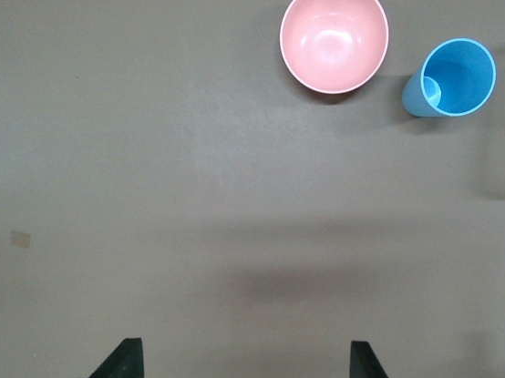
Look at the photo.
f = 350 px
Question: you need to point at the bowl located at <334, 40> - up or down in your camera picture?
Answer: up

Question: How far away along the pointing direction is the bowl located at <334, 40> from the gripper fingertips? In cm, please.
Answer: 33.8

Question: Please say if the bowl located at <334, 40> is on the left or right of the tool.
Answer: right

